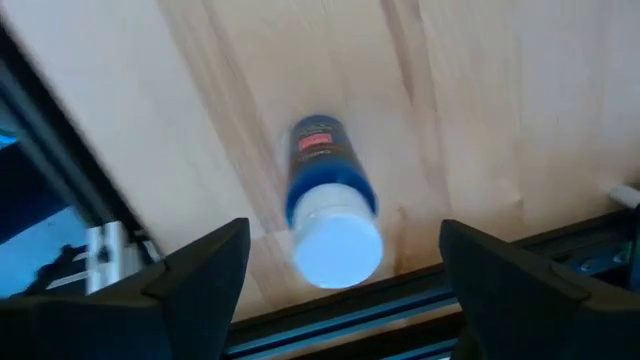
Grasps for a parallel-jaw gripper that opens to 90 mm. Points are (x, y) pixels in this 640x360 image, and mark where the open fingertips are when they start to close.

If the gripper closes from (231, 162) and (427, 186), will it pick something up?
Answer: Yes

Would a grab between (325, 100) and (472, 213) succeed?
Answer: No

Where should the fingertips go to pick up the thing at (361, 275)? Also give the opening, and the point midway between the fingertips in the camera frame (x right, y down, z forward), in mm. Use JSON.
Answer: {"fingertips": [[255, 211], [401, 184]], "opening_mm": 54, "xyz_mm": [3, 7, 119]}

